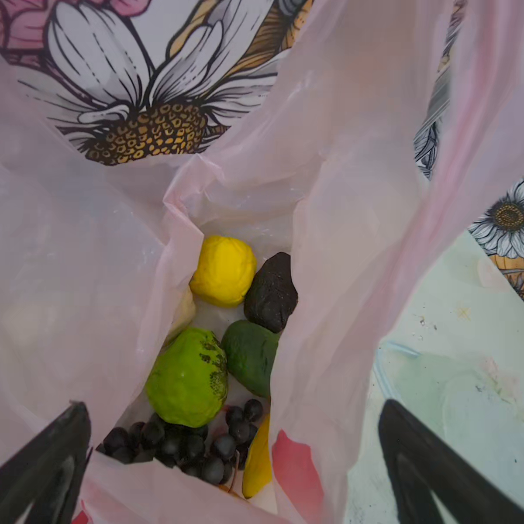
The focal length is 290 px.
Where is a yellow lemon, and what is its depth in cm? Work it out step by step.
Location: (224, 276)
Opposite edges: (213, 304), (235, 239)
Span in the image = √((235 - 213)² + (304 - 239)²) = 69 px
True span ≈ 6.9 cm
Distance from the camera = focal length · true span / span in the image = 290 · 6.9 / 69 = 29.0 cm
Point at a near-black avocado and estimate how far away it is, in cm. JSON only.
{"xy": [272, 295], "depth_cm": 30.9}
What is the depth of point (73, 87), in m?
0.163
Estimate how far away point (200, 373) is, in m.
0.232
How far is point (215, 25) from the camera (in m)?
0.176
